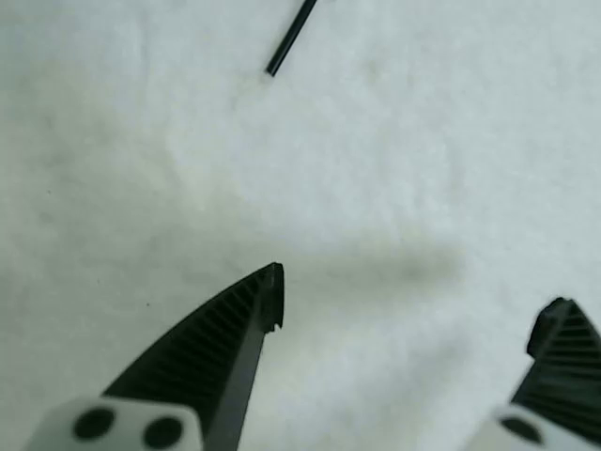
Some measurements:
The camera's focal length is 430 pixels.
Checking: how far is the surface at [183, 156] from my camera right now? Roughly 14.2 cm from the viewpoint.
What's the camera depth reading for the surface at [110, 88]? Depth: 14.2 cm.
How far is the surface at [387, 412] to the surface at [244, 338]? Roughly 7.6 cm in a straight line.
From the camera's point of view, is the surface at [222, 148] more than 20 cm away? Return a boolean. False
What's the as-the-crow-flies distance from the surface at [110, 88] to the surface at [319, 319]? They're about 10.3 cm apart.
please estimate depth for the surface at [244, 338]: Roughly 9.3 cm.
